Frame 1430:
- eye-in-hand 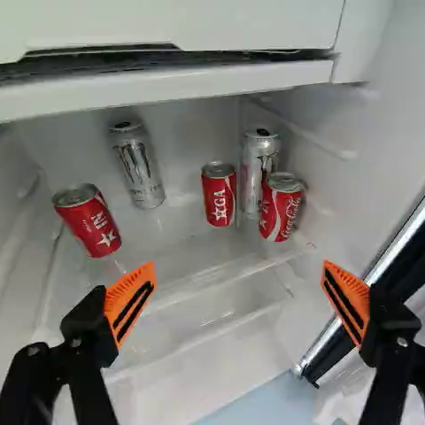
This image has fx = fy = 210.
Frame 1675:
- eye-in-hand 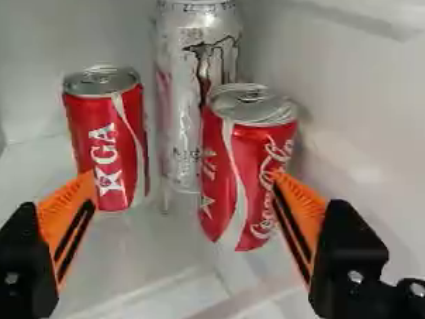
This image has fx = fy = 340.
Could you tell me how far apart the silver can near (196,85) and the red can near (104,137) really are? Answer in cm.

7.2 centimeters.

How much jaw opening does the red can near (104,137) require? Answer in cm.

5.1 centimeters.

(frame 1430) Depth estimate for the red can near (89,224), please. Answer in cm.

28.5 centimeters.

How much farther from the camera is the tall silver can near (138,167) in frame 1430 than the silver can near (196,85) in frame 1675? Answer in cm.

12.6 centimeters.

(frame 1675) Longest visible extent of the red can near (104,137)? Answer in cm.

11.1 centimeters.

